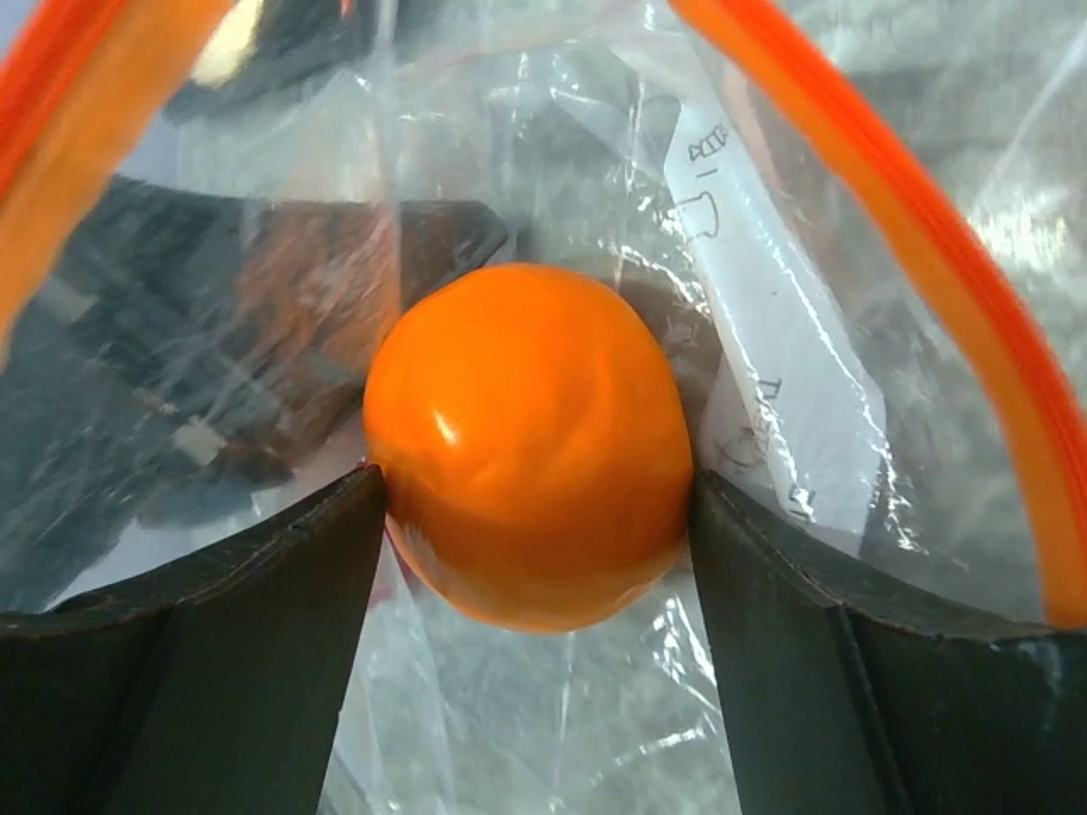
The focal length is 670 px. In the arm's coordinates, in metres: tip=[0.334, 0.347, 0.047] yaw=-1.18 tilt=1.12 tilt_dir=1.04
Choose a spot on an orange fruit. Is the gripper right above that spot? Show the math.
Orange fruit: at (530, 445)
Going straight down, the gripper lands at: (532, 486)
Gap right in the picture ≈ 0.017 m
Gap up in the picture ≈ 0.012 m
Picture right, in the arm's axes = (cos(yaw), sin(yaw)) = (cos(-1.18), sin(-1.18)) = (0.381, -0.925)
Picture up, in the arm's axes = (-sin(yaw), cos(yaw)) = (0.925, 0.381)
Move = gap right × picture right + gap up × picture up = 0.017 × (0.381, -0.925) + 0.012 × (0.925, 0.381) = (0.018, -0.011) m
New position = tip + move = (0.334, 0.347) + (0.018, -0.011) = (0.352, 0.336) m
Distance to move = √(0.018² + (-0.011)²) = 0.021 m
Lined up (within 0.02 m)? 0.021 ≥ 0.02, so no
